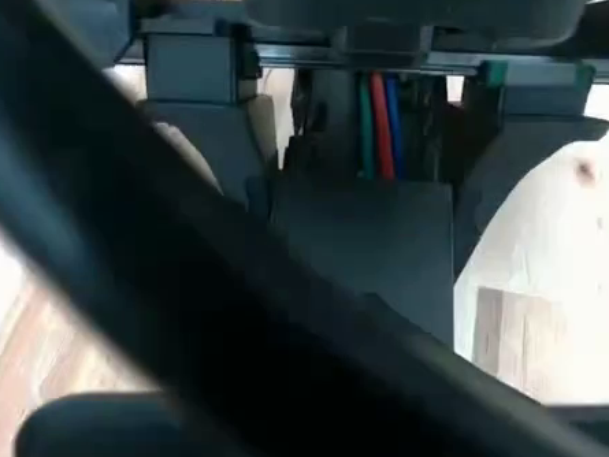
> What depth would a depth sensor at the camera report for the spot at pixel (602, 14)? Use centimetres. Format: JSON
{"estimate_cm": 11.5}
> What depth would a depth sensor at the camera report for the spot at pixel (606, 389)? Use centimetres. Format: JSON
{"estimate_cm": 16.0}
> What depth would a depth sensor at the camera report for the spot at pixel (208, 114)? Use centimetres. Format: JSON
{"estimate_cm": 12.4}
> What depth would a depth sensor at the camera report for the spot at pixel (575, 8)? Use centimetres. Format: JSON
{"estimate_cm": 6.8}
> What depth would a depth sensor at the camera report for the spot at pixel (422, 201)? Use centimetres. Format: JSON
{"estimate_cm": 12.4}
> What depth would a depth sensor at the camera report for the spot at pixel (582, 129)? Use centimetres. Format: JSON
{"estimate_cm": 11.8}
> Distance between the spot at pixel (575, 8) and the spot at pixel (208, 114) please
Use centimetres. Format: JSON
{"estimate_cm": 8.9}
